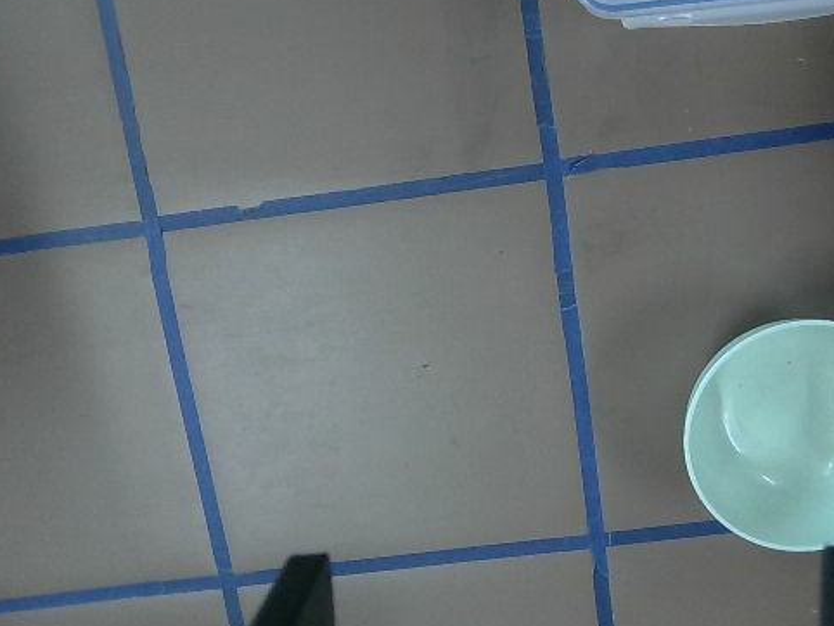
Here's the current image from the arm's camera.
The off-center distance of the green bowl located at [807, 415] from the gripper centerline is 17 cm to the right.
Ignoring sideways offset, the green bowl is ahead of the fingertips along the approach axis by 33 cm.
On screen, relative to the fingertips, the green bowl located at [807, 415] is higher.
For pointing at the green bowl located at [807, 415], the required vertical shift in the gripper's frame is down.
